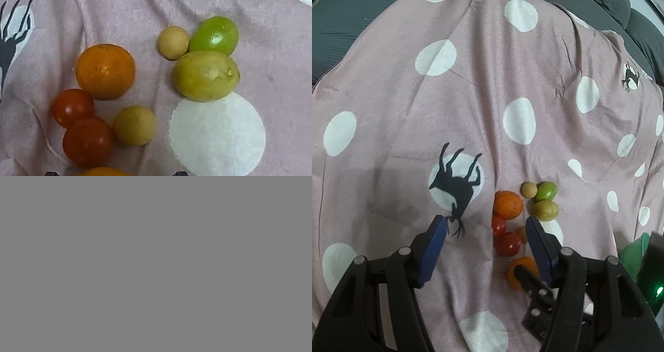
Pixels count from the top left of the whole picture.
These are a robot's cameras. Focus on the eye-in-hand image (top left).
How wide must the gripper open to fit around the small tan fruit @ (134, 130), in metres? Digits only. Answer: 0.027
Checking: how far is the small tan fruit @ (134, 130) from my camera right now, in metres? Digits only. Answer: 0.153
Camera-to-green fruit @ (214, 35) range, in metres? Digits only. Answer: 0.174
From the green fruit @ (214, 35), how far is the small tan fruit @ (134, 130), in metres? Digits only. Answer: 0.092
